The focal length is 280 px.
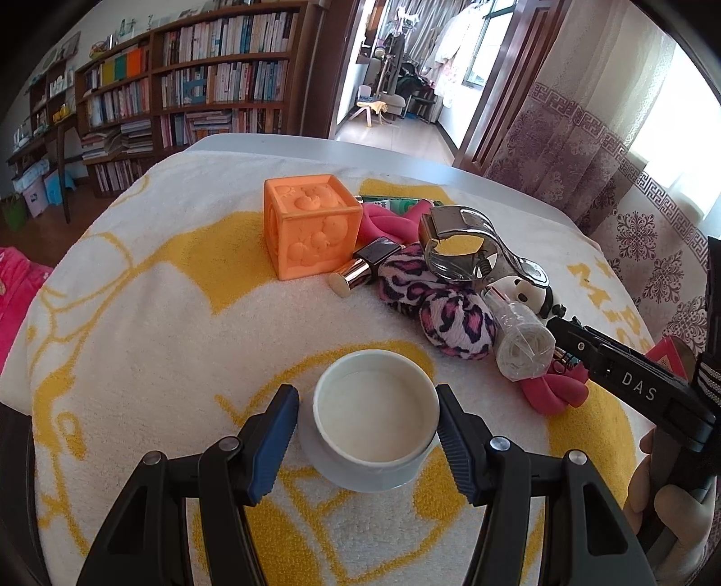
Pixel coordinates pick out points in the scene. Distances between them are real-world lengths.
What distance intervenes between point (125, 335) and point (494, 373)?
0.799 feet

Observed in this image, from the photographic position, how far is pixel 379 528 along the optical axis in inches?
3.96

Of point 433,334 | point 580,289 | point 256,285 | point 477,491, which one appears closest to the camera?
point 477,491

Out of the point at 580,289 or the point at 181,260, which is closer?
the point at 181,260

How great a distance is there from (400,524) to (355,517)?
0.022 metres

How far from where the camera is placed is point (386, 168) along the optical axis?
359mm

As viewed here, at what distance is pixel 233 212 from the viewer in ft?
0.719

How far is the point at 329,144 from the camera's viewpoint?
39.3cm

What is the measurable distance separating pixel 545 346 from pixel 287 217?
0.167 m

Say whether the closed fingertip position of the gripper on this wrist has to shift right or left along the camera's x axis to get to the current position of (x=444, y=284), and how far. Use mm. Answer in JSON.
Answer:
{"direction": "right", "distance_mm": 48}

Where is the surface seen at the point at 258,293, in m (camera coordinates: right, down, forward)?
(-0.069, -0.016, 0.171)

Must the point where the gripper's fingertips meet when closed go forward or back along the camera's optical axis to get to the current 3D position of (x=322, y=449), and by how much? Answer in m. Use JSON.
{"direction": "back", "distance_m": 0.030}

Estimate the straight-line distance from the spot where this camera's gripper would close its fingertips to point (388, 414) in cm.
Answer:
2.5

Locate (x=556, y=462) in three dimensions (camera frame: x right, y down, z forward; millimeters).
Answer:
(61, 46, 64)

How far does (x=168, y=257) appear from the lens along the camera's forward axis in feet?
0.562

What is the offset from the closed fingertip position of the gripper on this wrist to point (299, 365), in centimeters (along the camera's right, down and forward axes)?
(-3.5, -0.9, 1.6)

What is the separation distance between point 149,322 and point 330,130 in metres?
1.454

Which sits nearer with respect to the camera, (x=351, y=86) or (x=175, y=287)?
(x=175, y=287)

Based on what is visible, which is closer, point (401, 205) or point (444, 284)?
point (444, 284)

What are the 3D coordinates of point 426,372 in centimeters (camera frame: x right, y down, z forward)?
(3.7, 3.3, 16.1)

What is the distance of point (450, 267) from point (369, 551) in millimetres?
160

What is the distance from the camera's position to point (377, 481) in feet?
0.330

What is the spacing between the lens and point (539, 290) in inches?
8.16

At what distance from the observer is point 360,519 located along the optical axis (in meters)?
0.102

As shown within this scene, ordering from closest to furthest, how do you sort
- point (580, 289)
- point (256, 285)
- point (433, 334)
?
point (433, 334)
point (256, 285)
point (580, 289)

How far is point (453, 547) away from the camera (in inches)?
3.82

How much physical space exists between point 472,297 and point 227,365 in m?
0.145
